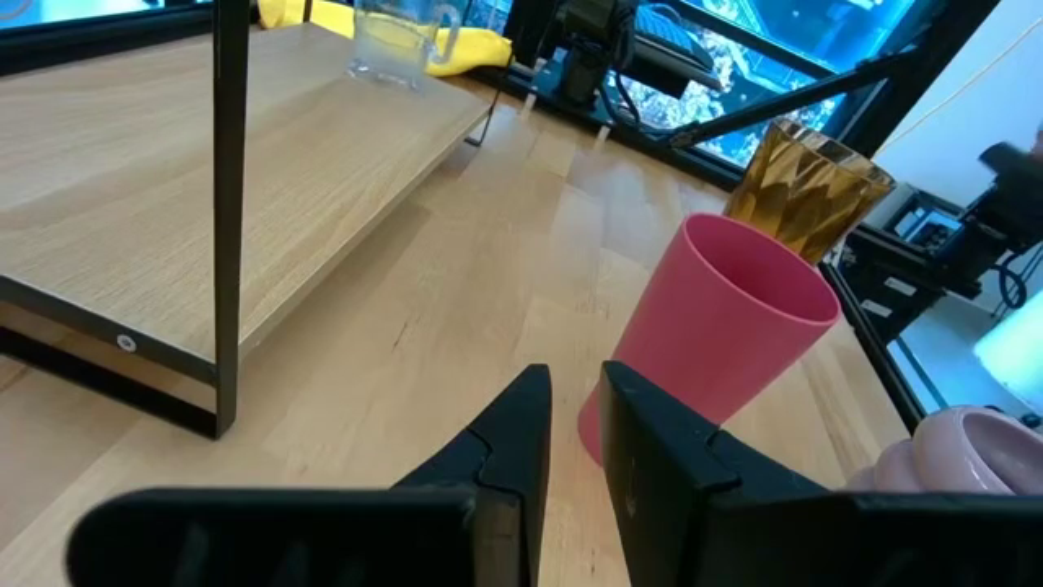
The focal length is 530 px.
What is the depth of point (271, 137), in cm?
33.0
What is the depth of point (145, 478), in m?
0.202
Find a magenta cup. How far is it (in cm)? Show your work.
Location: (737, 307)
Edges: (654, 273), (792, 362)
Apparent size = √((792 − 654)² + (362 − 273)²) = 164 px
Actual size ≈ 6.8 cm
Distance from the camera = focal length × actual size / apparent size = 530 × 6.8 / 164 = 22.0 cm
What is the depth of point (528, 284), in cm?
39.7
